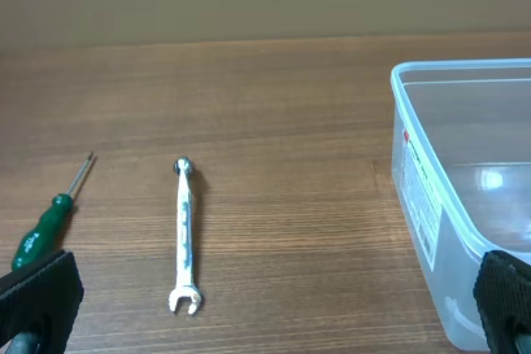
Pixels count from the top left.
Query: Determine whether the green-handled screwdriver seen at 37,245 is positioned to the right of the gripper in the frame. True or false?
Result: false
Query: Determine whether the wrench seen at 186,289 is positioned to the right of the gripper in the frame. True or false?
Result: false
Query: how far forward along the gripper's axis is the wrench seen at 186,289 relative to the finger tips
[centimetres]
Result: 12 cm
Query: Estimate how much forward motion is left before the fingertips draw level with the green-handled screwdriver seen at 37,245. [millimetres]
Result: 154 mm
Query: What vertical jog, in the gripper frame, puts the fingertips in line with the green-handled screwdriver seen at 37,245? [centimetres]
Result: down: 14 cm
